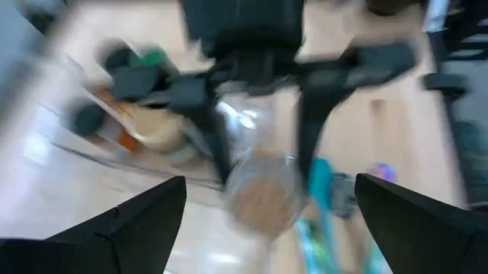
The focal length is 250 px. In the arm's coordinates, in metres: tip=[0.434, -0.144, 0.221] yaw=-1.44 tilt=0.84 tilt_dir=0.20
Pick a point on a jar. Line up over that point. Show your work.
Jar: at (262, 193)
Spot straight below the gripper: (269, 197)
Gap right in the image ≈ -0.004 m
Gap up in the image ≈ 0.003 m
Image right, in the arm's axes = (cos(yaw), sin(yaw)) = (cos(-1.44), sin(-1.44)) = (0.130, -0.991)
Image up, in the arm's axes = (-sin(yaw), cos(yaw)) = (0.991, 0.130)
Move = gap right · image right + gap up · image up = -0.004 · (0.130, -0.991) + 0.003 · (0.991, 0.130) = (0.002, 0.004) m
Target = tip + move = (0.434, -0.144) + (0.002, 0.004) = (0.436, -0.140) m
Length of the move = √(0.002² + 0.004²) = 0.004 m
Lined up to begin with (within 0.02 m)? 0.004 < 0.02, so yes
